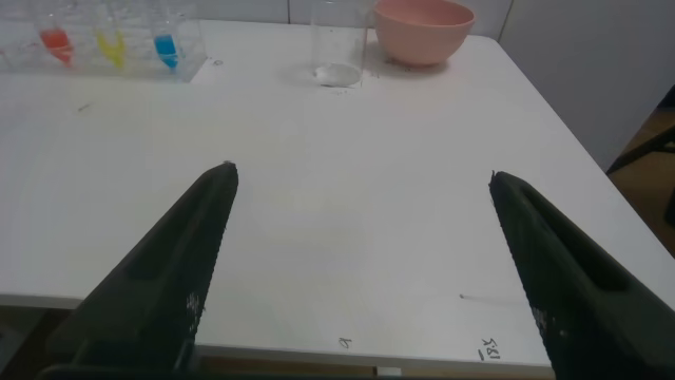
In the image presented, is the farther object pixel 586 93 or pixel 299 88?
pixel 586 93

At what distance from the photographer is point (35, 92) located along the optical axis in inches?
16.75

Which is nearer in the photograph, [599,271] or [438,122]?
[599,271]

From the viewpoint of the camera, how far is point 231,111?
408 mm

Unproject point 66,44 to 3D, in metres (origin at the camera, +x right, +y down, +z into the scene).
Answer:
(-0.355, -0.197, 0.449)

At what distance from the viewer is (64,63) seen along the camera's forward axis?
46.7 cm

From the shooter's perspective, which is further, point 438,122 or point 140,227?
point 438,122

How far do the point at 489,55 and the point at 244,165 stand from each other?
1.535ft

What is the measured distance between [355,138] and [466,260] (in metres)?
0.177

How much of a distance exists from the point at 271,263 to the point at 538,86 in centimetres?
70.8

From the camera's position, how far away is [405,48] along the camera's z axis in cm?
47.8

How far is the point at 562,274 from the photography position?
0.081 metres

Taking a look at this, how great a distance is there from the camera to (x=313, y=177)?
12.84 inches

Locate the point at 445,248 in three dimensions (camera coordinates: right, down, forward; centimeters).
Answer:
(8.8, 4.3, 27.2)

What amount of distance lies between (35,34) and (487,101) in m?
0.653

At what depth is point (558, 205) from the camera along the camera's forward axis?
1.037ft

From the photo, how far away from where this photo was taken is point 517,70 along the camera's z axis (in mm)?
534
